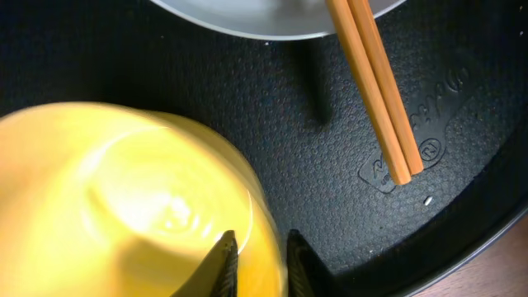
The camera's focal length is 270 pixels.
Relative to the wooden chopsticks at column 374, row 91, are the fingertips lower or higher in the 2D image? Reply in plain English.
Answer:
The fingertips are lower in the 2D image.
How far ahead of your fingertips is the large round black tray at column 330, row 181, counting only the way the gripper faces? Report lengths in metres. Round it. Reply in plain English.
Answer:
The gripper's remaining advance to be level with the large round black tray at column 330, row 181 is 0.06 metres.
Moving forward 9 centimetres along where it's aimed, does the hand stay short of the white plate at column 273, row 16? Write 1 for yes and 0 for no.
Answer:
0
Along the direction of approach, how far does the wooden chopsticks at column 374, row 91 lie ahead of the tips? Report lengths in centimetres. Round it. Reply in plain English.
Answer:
The approach depth from the fingertips to the wooden chopsticks at column 374, row 91 is about 4 centimetres.
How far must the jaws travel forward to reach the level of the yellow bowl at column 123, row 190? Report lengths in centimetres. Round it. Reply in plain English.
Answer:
Along where the gripper points, the separation between its tips and the yellow bowl at column 123, row 190 is 4 centimetres.
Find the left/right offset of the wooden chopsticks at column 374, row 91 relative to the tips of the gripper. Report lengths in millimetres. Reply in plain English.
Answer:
The side offset from the fingertips to the wooden chopsticks at column 374, row 91 works out to 45 millimetres to the right.
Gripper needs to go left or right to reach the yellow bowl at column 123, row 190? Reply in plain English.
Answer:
The yellow bowl at column 123, row 190 is positioned to the gripper's left.
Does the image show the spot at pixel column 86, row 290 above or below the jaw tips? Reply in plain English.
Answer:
In the image, the spot at pixel column 86, row 290 is below the jaw tips.
